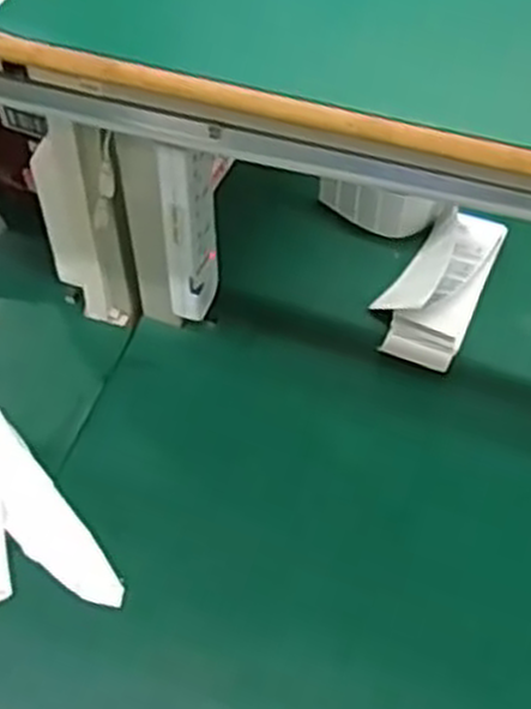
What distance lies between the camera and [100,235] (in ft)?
2.801

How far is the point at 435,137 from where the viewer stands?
0.486m

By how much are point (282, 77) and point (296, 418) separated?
39.3 centimetres

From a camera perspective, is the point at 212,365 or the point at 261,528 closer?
the point at 261,528

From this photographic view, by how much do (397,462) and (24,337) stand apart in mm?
408

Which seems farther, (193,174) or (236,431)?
(236,431)

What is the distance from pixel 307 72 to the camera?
579 millimetres

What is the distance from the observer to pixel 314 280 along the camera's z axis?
1.014 meters

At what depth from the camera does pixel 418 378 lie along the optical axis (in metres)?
0.928

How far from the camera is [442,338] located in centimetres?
95.1

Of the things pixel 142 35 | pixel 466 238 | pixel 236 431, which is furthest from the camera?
pixel 466 238

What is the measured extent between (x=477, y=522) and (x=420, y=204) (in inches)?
14.61

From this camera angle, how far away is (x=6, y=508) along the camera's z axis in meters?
0.839

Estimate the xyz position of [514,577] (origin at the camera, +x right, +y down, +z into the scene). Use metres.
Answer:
(0.212, 0.189, 0.795)

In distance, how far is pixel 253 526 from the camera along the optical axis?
826mm

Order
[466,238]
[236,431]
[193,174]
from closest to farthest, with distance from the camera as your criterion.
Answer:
1. [193,174]
2. [236,431]
3. [466,238]

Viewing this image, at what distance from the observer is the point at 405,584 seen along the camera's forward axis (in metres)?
0.804

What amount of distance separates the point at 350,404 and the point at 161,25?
0.444 meters

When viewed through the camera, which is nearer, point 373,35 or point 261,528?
point 373,35

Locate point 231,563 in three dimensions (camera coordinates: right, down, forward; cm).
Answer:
(-2.9, 18.0, 80.9)

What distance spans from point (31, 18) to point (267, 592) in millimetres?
499

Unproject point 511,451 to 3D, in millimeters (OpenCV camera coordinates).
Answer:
(229, 90, 869)

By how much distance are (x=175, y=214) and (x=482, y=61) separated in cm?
31.2
